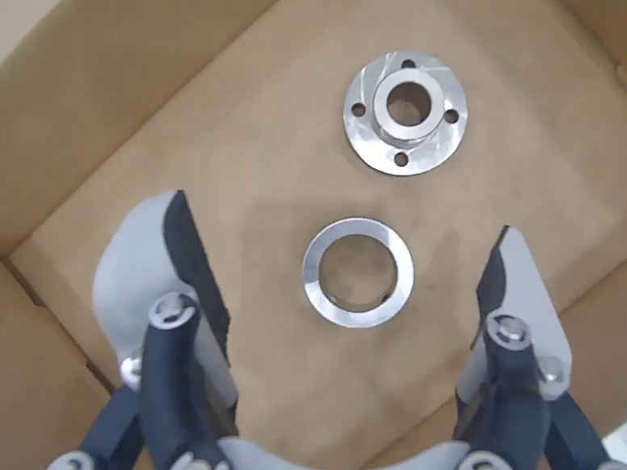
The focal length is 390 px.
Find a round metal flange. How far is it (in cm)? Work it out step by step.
Pixel: (428, 135)
Endpoints: (405, 51), (405, 175)
Span in pixels = 175 - 51 = 124 px
Physical span ≈ 5.6 cm
Distance = focal length · physical span / span in pixels = 390 · 5.6 / 124 = 17.6 cm
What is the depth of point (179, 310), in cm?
8.4
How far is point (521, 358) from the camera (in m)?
0.079
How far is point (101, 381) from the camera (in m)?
0.196
